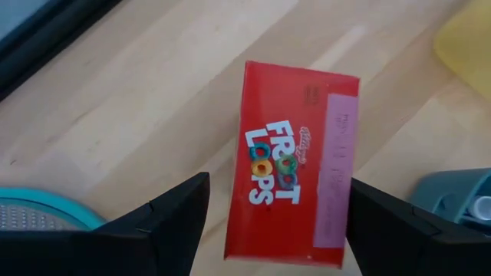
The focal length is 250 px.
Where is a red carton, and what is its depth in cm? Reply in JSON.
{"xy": [299, 108], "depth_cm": 8.6}
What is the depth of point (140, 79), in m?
0.20
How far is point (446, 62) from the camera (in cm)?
21.9
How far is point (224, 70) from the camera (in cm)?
20.8
